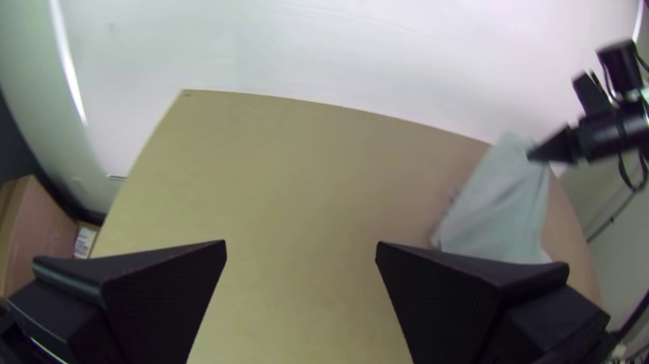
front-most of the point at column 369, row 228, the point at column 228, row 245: point at column 228, row 245
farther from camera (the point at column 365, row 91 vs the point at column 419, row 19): point at column 365, row 91
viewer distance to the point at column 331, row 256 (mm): 334
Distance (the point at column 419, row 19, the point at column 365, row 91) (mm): 210
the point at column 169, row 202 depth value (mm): 329
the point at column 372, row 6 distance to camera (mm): 416
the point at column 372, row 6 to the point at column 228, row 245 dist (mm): 491
